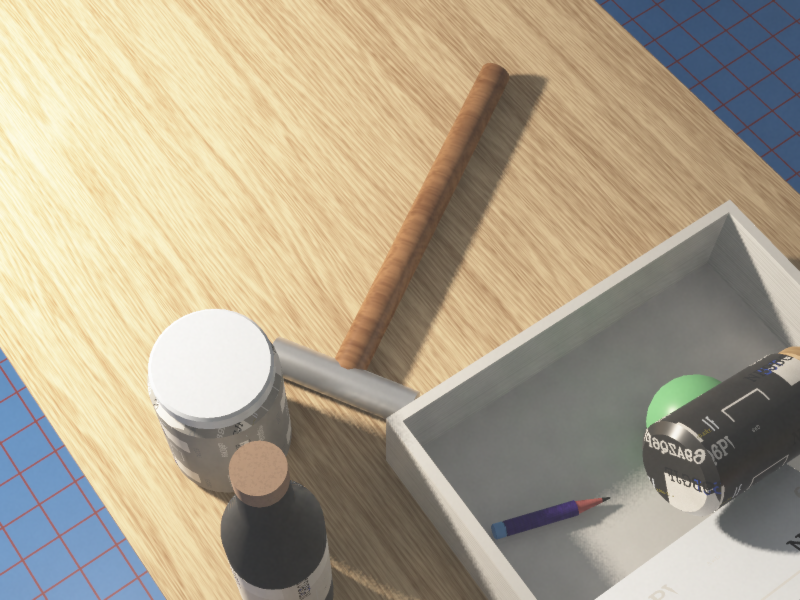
The jar at pixel (217, 392) and the hammer at pixel (396, 271): distance? Round it. Don't use digits. -> Eight inches
In this picture, how far from the camera is the bottle at pixel (274, 530)? Round it. Don't use digits. -> Twenty-seven inches
I'd like to know which is nearer the camera: the hammer at pixel (396, 271) or the jar at pixel (217, 392). -> The jar
Looking at this photo, what's the depth of the pen at pixel (543, 517)? Round it. Don't use digits. -> Thirty-four inches
How much farther into the scene does the point at (114, 130) lie than the point at (262, 446)? Round it. Don't use digits. -> Fifteen inches
What's the front-to-back distance from the point at (279, 336) to the point at (795, 166), relative to the camera? Round it. Don't use digits. -> Thirty-nine inches
Of the two, the point at (450, 543) and the point at (466, 204), which is closest to the camera? -> The point at (450, 543)
Camera distance of the point at (295, 464)? Round it. Don't use digits. -> Thirty-five inches
